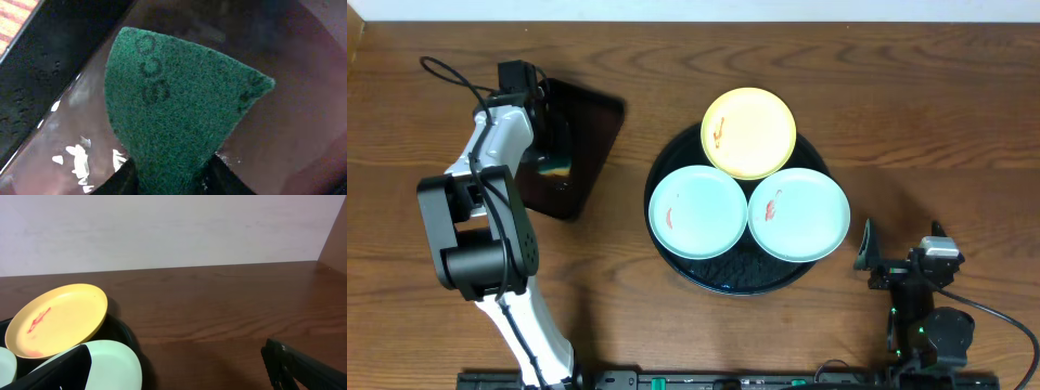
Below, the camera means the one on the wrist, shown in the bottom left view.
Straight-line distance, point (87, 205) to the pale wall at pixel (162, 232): 23.0 centimeters.
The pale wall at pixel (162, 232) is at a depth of 55.7 centimeters.
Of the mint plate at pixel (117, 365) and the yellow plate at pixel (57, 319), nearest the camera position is the mint plate.
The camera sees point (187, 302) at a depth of 43.4 centimeters.
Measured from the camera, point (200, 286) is 50.2 centimeters away.
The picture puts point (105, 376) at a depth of 25.4 centimeters.
